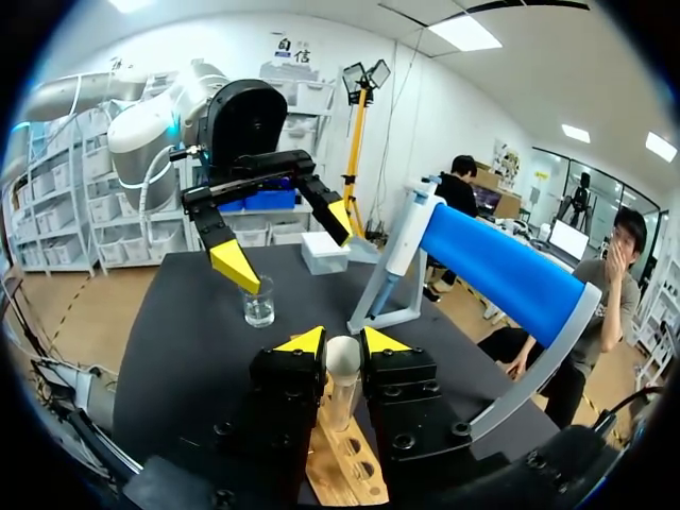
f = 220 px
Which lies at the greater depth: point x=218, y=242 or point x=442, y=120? point x=442, y=120
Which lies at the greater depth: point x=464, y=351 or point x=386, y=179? point x=386, y=179
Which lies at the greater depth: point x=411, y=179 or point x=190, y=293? point x=411, y=179
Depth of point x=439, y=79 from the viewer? about 2.22 m
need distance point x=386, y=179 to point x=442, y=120 about 1.25 m
